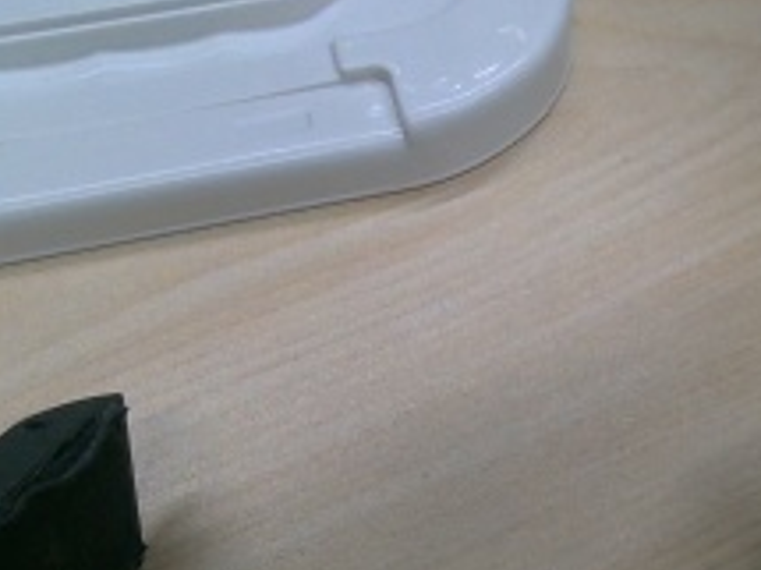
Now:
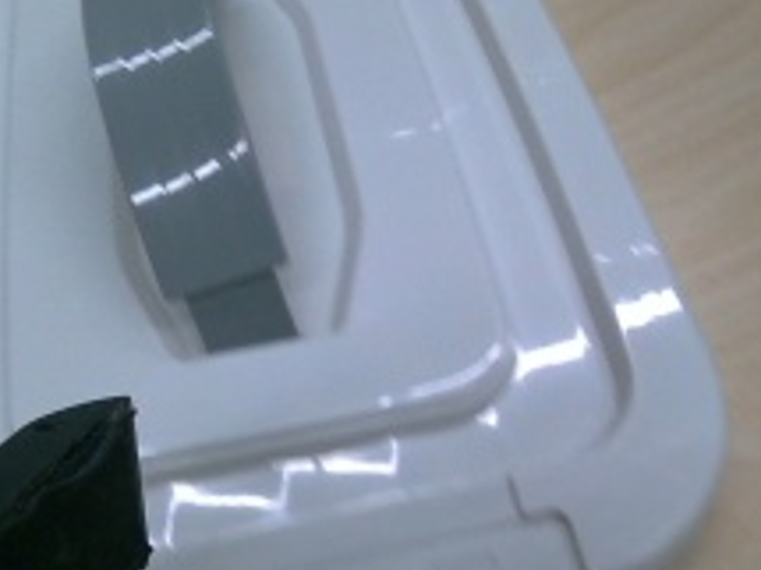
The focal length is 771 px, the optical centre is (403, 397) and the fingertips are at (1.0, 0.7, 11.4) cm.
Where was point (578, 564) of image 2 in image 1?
[397, 116]
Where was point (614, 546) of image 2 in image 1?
[435, 95]
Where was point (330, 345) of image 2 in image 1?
out of view
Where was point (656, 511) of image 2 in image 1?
[484, 64]
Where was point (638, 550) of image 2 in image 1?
[462, 98]
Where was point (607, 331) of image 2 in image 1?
out of view
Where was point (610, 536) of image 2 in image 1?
[432, 86]
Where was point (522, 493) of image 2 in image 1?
[343, 56]
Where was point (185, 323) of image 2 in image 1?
out of view
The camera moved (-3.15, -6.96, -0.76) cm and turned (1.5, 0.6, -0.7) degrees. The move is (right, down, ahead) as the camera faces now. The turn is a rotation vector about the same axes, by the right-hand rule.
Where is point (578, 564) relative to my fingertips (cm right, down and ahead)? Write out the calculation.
Same point in image 1: (397, 116)
Lens distortion: small
Corrected for the turn = (397, 116) rotated by (-1.5, -0.6, 0.7) degrees = (392, 139)
Shift in y = 139 − 564 = -425 px
Pixels from centre = 139 − 397 = -258 px
Depth = (focal length × move down − pixels from centre × move ahead) ÷ shift = (771 × (-6.96) − (-258) × (-0.76)) ÷ (-425) = (-5366.16 − 196.08) ÷ (-425) = -5562.24 ÷ (-425) = 13.1 cm
Right of the camera = (x − centre x) × depth ÷ focal length = (578 − 403) × 13.1 ÷ 771 = 3.0 cm
Down from the camera = (y − centre y) × depth ÷ focal length = (564 − 397) × 13.1 ÷ 771 = 2.8 cm
From the fingertips = (right, down, depth) − fingertips = (3.0, 2.8, 13.1) − (1.0, 0.7, 11.4) = (2.0, 2.1, 1.7) cm
Would the fingertips close on that exact spot? no
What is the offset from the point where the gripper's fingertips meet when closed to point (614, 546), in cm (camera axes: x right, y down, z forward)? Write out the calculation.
Same point in image 1: (435, 95)
Lens distortion: small
Corrected for the turn = (435, 95) rotated by (-1.5, -0.6, 0.7) degrees = (430, 119)
Shift in y = 119 − 546 = -427 px
Pixels from centre = 119 − 397 = -278 px
Depth = (focal length × move down − pixels from centre × move ahead) ÷ shift = (771 × (-6.96) − (-278) × (-0.76)) ÷ (-427) = (-5366.16 − 211.28) ÷ (-427) = -5577.44 ÷ (-427) = 13.1 cm
Right of the camera = (x − centre x) × depth ÷ focal length = (614 − 403) × 13.1 ÷ 771 = 3.6 cm
Down from the camera = (y − centre y) × depth ÷ focal length = (546 − 397) × 13.1 ÷ 771 = 2.5 cm
From the fingertips = (right, down, depth) − fingertips = (3.6, 2.5, 13.1) − (1.0, 0.7, 11.4) = (2.6, 1.8, 1.7) cm
Would the fingertips close on that exact spot? no
